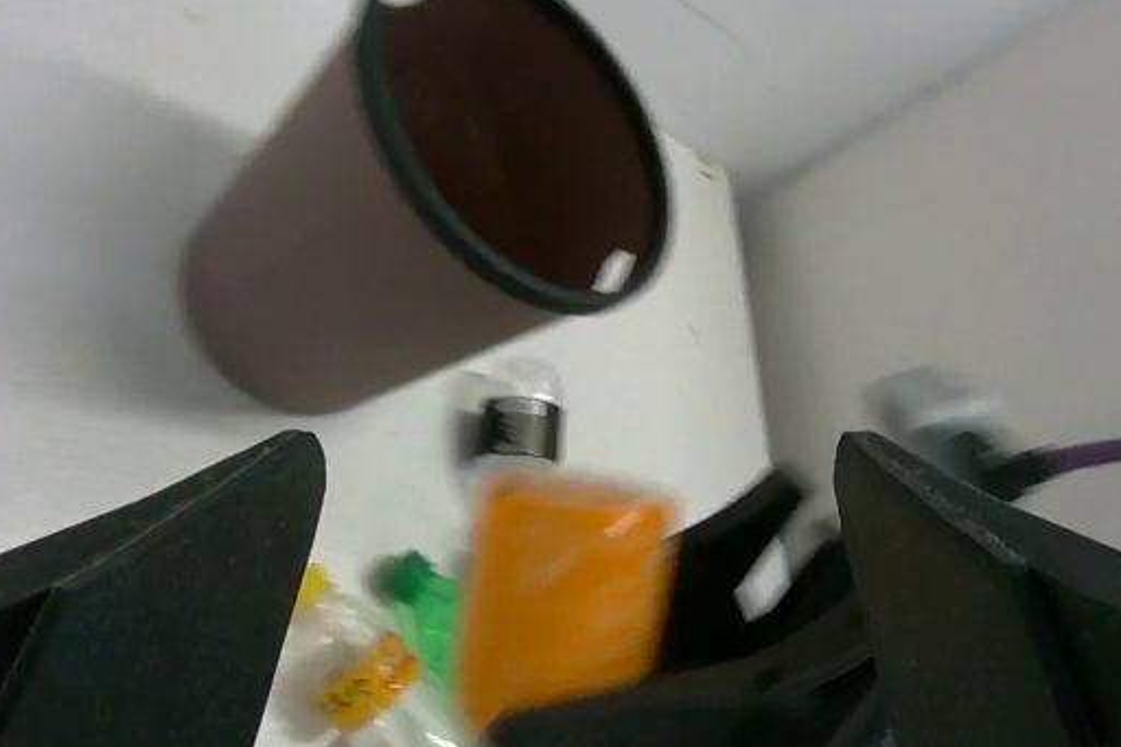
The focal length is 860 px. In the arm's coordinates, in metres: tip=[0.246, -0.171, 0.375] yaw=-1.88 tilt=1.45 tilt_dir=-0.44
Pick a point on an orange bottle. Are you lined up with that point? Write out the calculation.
Orange bottle: pixel (572, 557)
Where the gripper would land if it went straight down: (7, 682)
Gap right in the picture ≈ 0.070 m
Gap up in the picture ≈ 0.010 m
Picture right, in the arm's axes = (cos(yaw), sin(yaw)) = (cos(-1.88), sin(-1.88)) = (-0.304, -0.953)
Picture up, in the arm's axes = (-sin(yaw), cos(yaw)) = (0.953, -0.304)
Move = gap right × picture right + gap up × picture up = 0.070 × (-0.304, -0.953) + 0.010 × (0.953, -0.304) = (-0.012, -0.070) m
Target = tip + move = (0.246, -0.171) + (-0.012, -0.070) = (0.234, -0.241) m
Distance to move = √((-0.012)² + (-0.070)²) = 0.071 m
Lined up (within 0.02 m)? 0.071 ≥ 0.02, so no
